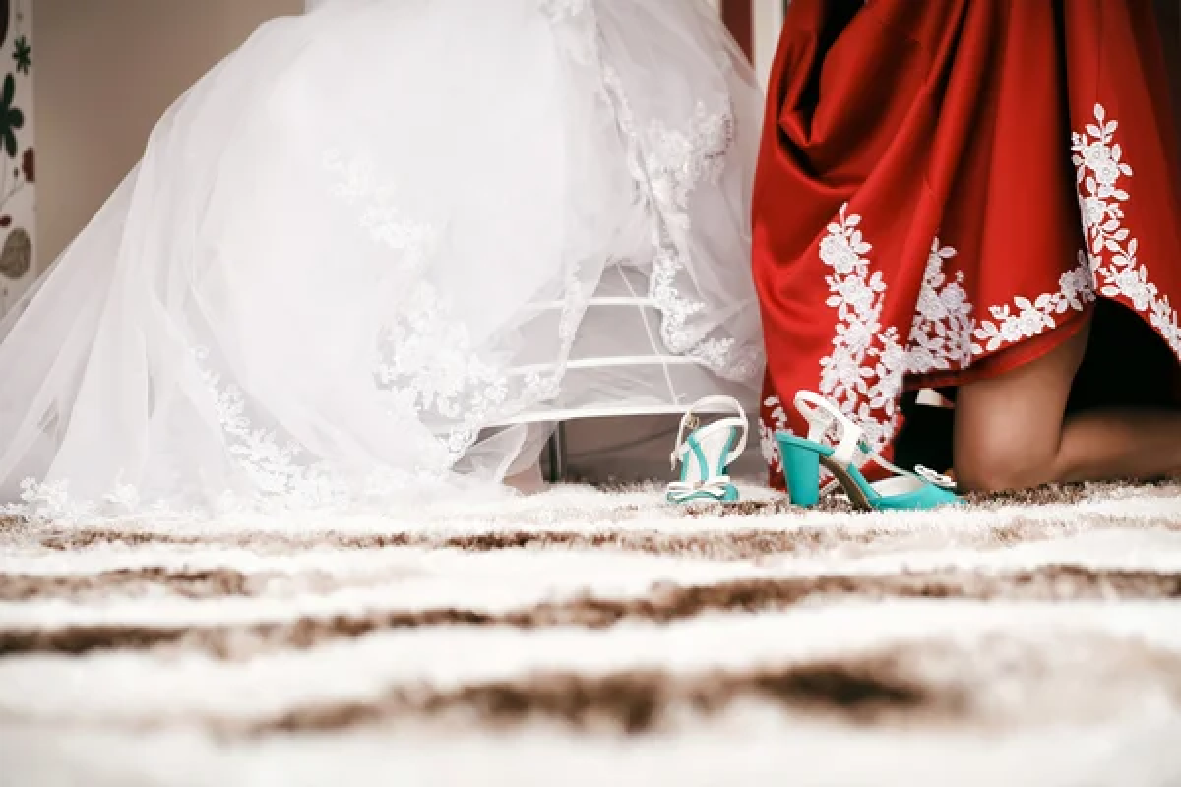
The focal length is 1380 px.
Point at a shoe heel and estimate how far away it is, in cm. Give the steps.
Position in the image: (802, 473)
Opposite edges: (792, 443), (809, 506)
Apparent span = sqrt((809 - 792)^2 + (506 - 443)^2) = 65 px
True span: about 7.5 cm
Depth = focal length * true span / apparent span = 1380 * 7.5 / 65 = 159.2 cm
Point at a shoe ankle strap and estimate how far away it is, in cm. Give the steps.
Position in the image: (825, 422)
Opposite edges: (798, 392), (855, 457)
Apparent span = sqrt((855 - 798)^2 + (457 - 392)^2) = 86 px
True span: about 10.0 cm
Depth = focal length * true span / apparent span = 1380 * 10.0 / 86 = 160.5 cm
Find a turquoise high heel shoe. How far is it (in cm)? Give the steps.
Position in the image: (847, 467)
Opposite edges: (776, 433), (961, 502)
Apparent span = sqrt((961 - 776)^2 + (502 - 433)^2) = 197 px
True span: about 22.7 cm
Depth = focal length * true span / apparent span = 1380 * 22.7 / 197 = 159.0 cm
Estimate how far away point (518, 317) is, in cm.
171.3
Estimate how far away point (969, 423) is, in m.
1.690
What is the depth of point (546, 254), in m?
1.726
